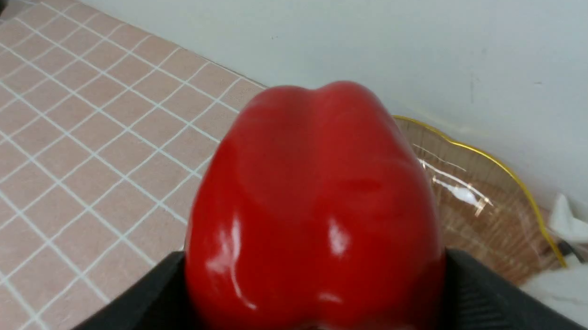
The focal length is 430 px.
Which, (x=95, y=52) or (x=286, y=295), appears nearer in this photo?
(x=286, y=295)

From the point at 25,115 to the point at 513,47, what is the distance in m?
0.432

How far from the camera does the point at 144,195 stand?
35.9 centimetres

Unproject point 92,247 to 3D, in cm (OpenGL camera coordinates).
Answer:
(-15.4, -6.4, -32.7)

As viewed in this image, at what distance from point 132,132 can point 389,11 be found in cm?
25.9

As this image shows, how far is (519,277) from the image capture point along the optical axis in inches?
11.81

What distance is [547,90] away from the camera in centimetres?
26.3

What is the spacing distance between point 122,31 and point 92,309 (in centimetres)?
34.0

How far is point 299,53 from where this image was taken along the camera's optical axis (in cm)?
37.4

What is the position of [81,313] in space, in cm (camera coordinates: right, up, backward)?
(-14.6, -10.3, -29.4)

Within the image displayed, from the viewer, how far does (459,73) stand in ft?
0.947

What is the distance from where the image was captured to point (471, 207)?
324mm

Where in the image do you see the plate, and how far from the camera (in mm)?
(505,206), 316 mm

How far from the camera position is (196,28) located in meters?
0.445

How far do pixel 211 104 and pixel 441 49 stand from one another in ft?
0.756

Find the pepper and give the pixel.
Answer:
(316, 215)

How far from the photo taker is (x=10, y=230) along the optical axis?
13.38 inches

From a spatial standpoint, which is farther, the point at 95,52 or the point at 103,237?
the point at 95,52

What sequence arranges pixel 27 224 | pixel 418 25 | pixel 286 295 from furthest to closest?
pixel 27 224, pixel 418 25, pixel 286 295
